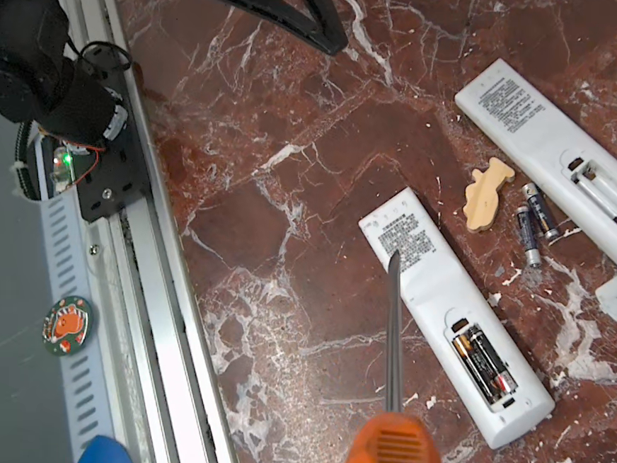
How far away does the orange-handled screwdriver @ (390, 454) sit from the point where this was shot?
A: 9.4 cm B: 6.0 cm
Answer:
A
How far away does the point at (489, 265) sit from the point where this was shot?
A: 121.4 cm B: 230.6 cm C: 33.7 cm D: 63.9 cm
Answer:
C
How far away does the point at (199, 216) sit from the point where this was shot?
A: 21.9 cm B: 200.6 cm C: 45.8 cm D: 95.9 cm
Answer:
C
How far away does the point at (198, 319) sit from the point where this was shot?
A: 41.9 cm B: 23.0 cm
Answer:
A
